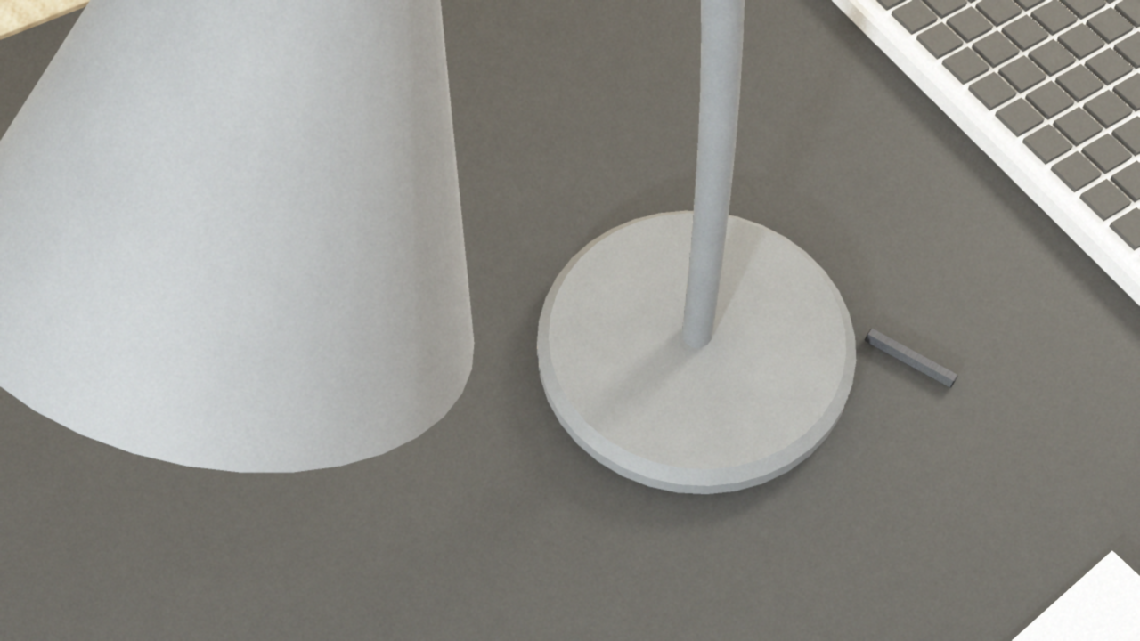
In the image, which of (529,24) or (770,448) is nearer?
(770,448)

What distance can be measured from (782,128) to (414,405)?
17.84 inches

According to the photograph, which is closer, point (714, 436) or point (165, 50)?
point (165, 50)

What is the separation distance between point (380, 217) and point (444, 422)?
36.5 centimetres

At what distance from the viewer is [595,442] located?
0.588 metres

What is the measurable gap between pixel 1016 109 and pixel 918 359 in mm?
143

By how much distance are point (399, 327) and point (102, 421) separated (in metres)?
0.054

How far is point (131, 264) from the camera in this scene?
240 mm

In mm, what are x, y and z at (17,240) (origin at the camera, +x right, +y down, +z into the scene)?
(-96, -14, 248)

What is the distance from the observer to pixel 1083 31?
699 millimetres

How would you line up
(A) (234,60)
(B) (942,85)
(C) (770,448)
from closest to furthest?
(A) (234,60) → (C) (770,448) → (B) (942,85)

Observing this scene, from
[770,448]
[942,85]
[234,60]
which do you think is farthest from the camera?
[942,85]

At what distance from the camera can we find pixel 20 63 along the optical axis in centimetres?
71.4

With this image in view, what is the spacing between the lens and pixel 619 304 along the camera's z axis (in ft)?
2.030

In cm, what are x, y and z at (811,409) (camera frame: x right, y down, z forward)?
(10.0, 3.7, 59.2)

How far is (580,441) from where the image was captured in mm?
594

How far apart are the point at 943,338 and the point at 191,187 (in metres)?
0.454

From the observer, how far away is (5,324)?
249 millimetres

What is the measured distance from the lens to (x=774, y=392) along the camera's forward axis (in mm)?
596

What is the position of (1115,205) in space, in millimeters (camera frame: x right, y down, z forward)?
(245, -52, 646)

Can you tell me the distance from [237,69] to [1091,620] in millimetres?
441

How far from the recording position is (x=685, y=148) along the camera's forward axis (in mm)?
685
